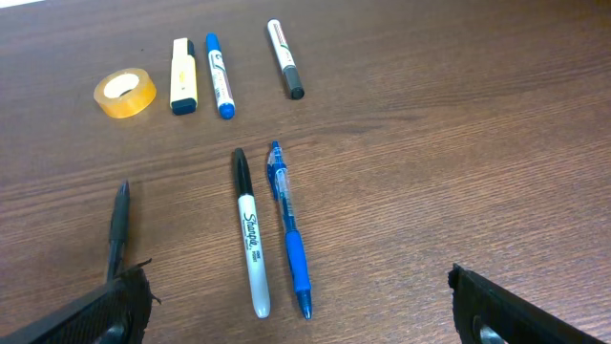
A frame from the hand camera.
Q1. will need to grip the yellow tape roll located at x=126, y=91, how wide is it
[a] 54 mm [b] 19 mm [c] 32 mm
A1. [a] 54 mm

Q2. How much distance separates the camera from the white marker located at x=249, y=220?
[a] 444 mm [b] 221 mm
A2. [b] 221 mm

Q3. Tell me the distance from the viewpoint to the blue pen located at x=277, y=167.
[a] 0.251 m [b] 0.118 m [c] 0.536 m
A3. [a] 0.251 m

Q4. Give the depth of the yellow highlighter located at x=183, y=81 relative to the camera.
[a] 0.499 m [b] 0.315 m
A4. [b] 0.315 m

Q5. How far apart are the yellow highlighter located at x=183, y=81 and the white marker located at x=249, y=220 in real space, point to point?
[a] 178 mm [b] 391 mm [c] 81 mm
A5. [a] 178 mm

